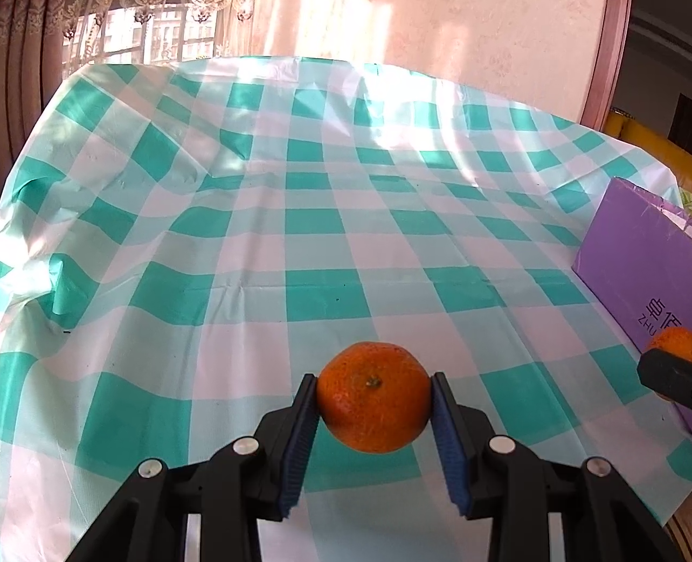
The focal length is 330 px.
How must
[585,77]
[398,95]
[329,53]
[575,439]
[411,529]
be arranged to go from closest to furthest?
[411,529] → [575,439] → [398,95] → [585,77] → [329,53]

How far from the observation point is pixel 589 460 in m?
0.057

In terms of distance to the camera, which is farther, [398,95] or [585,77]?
[585,77]

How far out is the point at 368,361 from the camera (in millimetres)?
107

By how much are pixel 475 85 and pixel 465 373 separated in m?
0.963

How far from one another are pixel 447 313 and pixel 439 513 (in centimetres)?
14.3

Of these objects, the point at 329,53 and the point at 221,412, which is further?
the point at 329,53

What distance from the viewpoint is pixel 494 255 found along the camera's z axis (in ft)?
1.013

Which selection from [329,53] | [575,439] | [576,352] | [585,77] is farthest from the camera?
[329,53]

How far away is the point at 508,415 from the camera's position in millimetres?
164

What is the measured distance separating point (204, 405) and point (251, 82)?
0.538 m

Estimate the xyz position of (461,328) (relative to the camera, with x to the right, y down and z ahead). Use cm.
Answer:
(8.0, 3.3, 22.0)

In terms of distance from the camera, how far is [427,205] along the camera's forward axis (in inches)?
15.25

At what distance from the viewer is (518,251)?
32.4 centimetres

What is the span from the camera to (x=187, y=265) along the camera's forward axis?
24.8 centimetres

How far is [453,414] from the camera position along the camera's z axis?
0.283 ft

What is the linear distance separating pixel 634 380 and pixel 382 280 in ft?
0.757

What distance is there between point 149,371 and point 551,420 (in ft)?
0.787

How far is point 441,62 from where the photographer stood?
0.853 m

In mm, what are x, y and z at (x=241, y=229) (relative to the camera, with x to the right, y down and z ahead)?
(-98, -48, 299)

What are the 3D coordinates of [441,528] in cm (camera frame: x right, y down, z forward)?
(4.0, 11.0, 11.3)

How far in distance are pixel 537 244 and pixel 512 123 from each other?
1.239 feet

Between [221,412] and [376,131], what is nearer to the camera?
[221,412]
